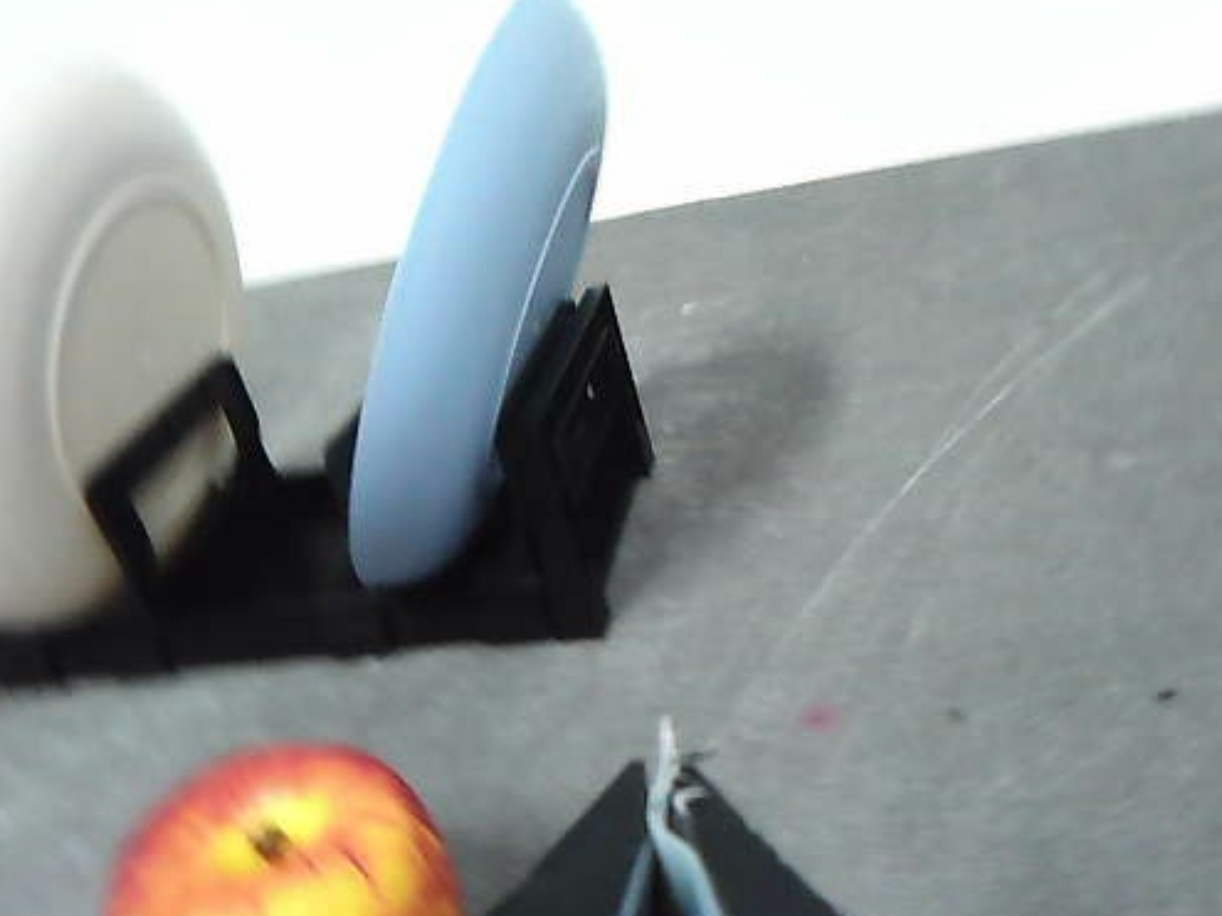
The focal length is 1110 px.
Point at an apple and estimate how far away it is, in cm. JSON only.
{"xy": [280, 870], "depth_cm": 22.4}
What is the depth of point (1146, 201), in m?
0.564
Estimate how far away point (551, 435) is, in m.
0.341
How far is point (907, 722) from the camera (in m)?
0.305
